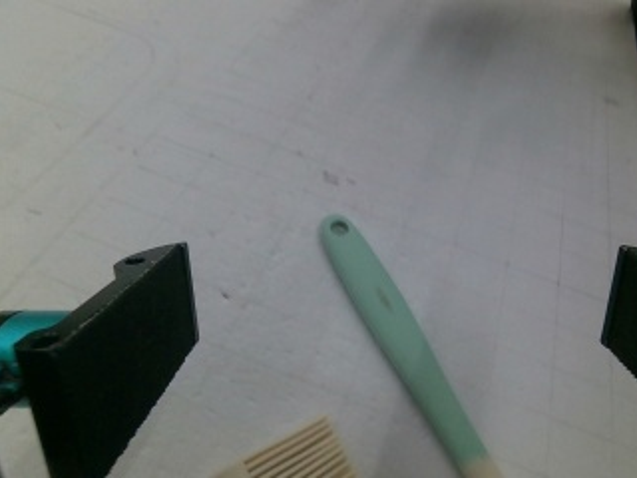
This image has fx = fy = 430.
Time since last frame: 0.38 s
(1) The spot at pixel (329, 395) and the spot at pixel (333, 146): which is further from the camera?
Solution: spot at pixel (333, 146)
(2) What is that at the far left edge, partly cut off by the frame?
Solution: A black gripper jaw with a teal part
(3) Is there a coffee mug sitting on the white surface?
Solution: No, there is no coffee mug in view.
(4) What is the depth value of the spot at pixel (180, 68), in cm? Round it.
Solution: 24
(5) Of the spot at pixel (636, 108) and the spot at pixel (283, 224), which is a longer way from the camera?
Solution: spot at pixel (636, 108)
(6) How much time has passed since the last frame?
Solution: It has been 0.38 s since the last frame.
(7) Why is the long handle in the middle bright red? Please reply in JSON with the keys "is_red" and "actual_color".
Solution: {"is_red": false, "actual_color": "pale green"}
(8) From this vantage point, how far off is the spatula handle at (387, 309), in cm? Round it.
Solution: 16
